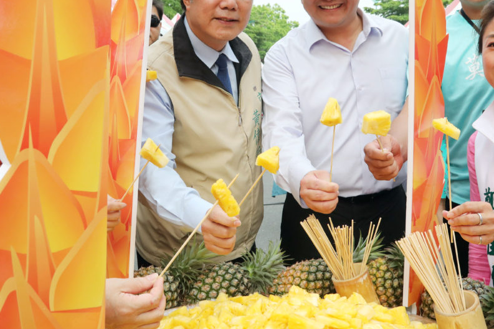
### If you stretched a string from the dark trousers at <344, 217> straight to the bundle of bamboo skewers at <435, 267>, how long would it be (metres)? Reply in plain English.
They're about 0.59m apart.

